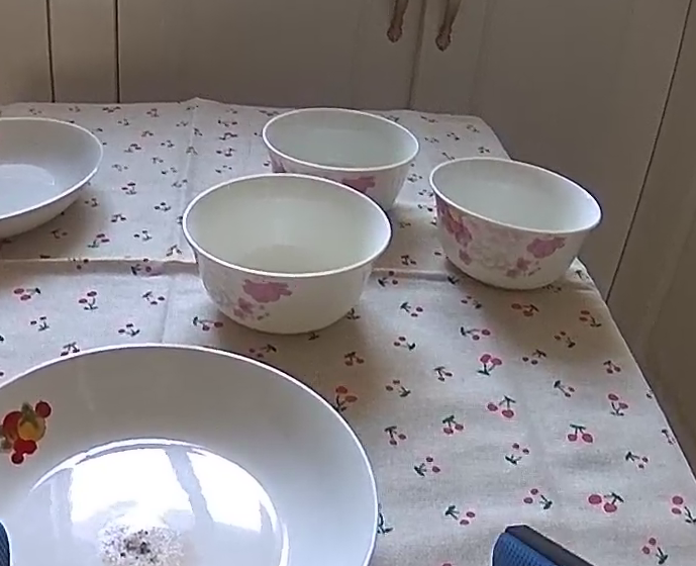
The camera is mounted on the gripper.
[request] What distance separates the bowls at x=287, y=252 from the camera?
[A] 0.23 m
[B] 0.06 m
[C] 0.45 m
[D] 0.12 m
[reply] C
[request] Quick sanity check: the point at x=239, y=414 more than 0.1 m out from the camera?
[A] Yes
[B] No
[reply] A
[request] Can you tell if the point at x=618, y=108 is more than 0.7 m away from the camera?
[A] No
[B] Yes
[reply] B
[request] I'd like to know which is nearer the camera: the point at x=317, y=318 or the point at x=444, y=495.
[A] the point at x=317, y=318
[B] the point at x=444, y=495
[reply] B
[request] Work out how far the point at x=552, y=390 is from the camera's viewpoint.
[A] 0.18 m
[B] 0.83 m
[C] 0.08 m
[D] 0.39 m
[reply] D
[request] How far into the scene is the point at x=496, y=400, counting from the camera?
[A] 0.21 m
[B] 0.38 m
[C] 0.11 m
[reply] B
